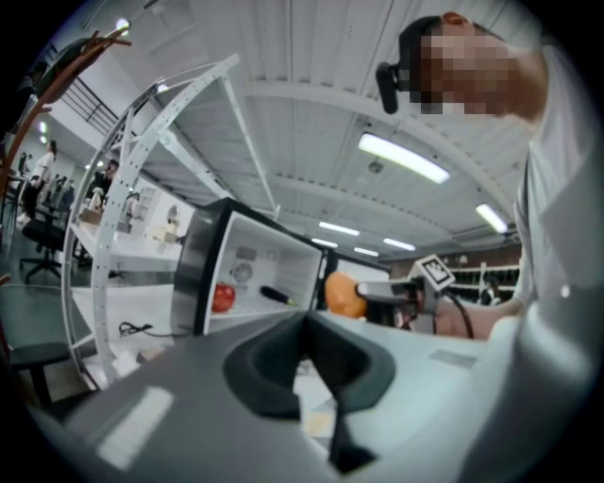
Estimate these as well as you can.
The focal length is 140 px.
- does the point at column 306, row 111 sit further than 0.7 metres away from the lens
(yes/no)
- yes
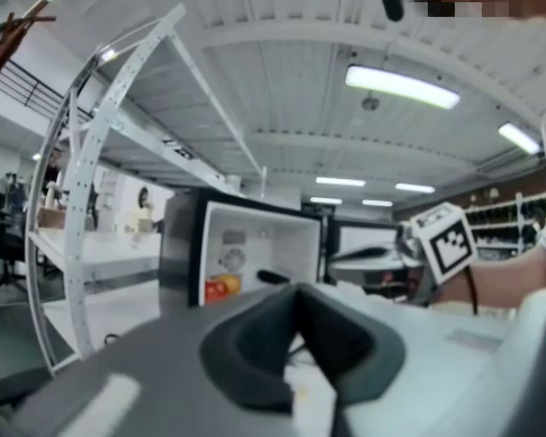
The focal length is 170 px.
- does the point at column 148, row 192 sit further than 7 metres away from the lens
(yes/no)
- no
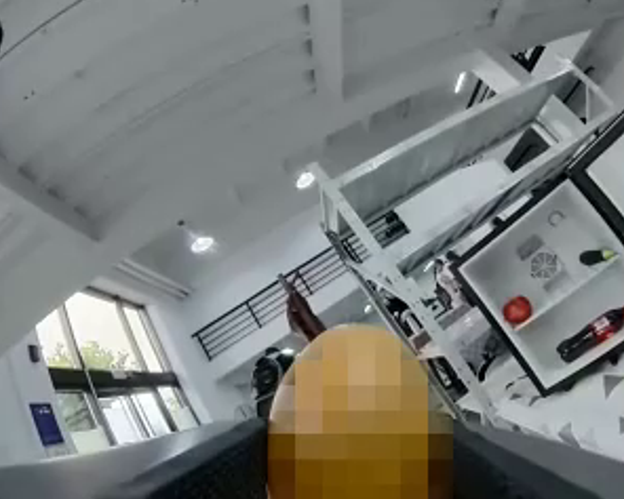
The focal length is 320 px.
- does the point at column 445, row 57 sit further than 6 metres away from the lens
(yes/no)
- no
